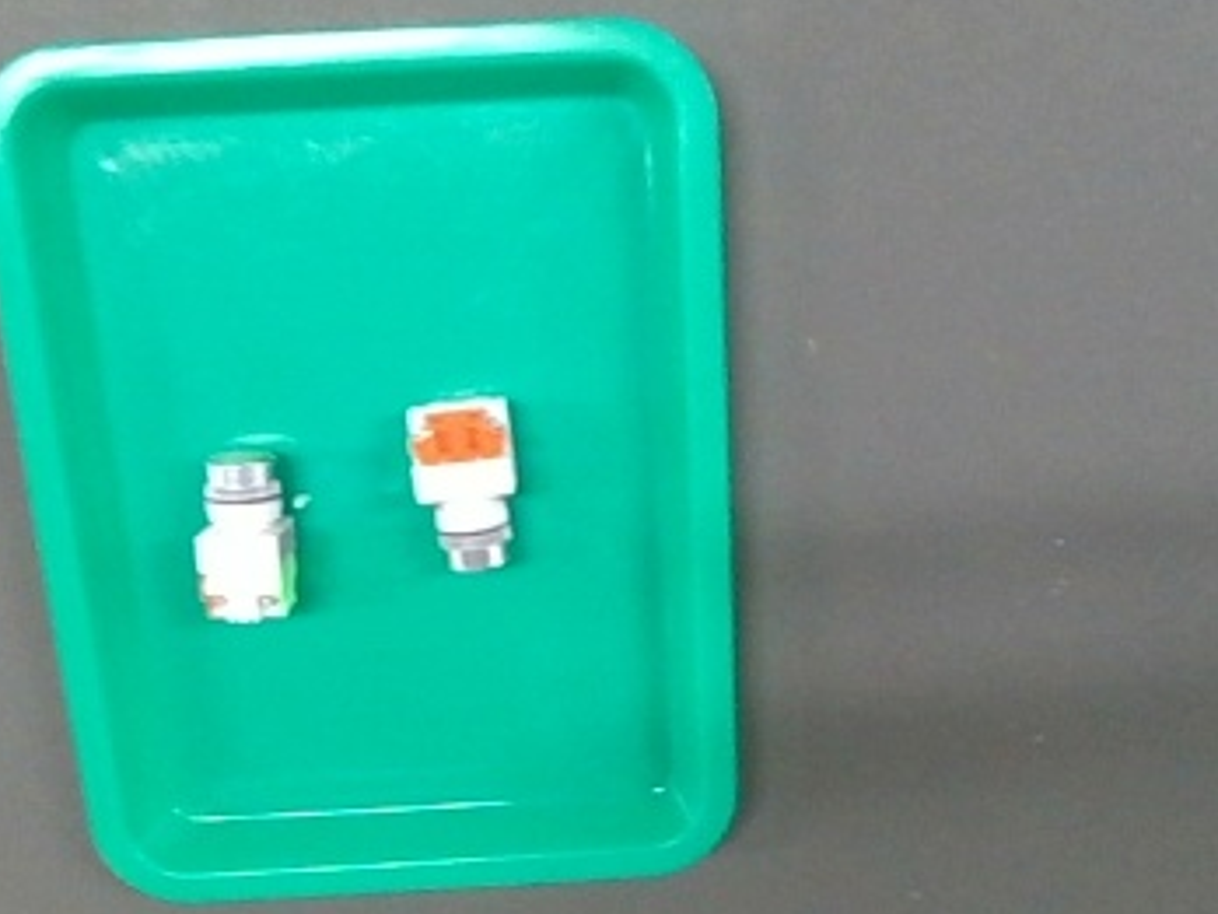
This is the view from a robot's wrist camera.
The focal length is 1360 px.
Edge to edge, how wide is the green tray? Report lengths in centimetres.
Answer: My estimate is 26.2 centimeters.
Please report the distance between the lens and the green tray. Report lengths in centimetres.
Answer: About 51.3 centimeters from the camera.
